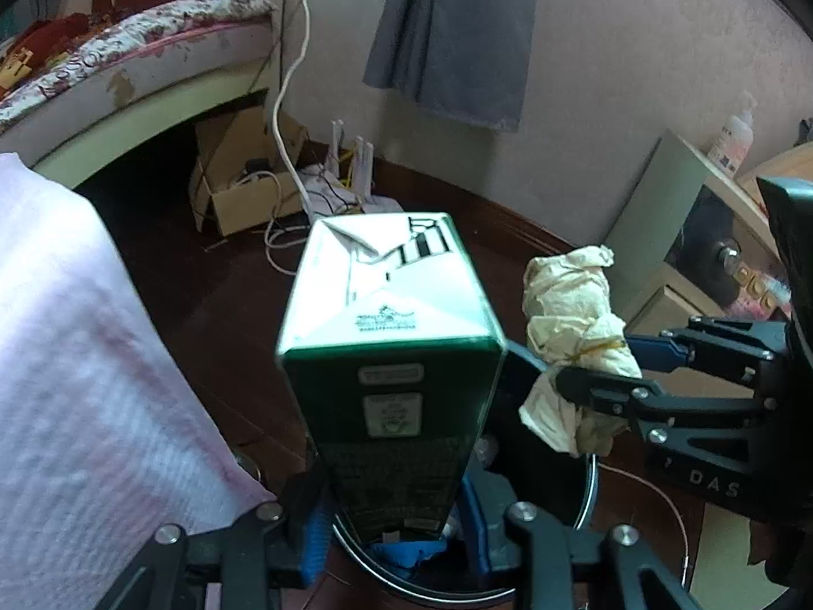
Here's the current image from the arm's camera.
Looking at this photo, what's the depth of the carton located at x=391, y=334? (Unit: cm) Round it.
Answer: 6 cm
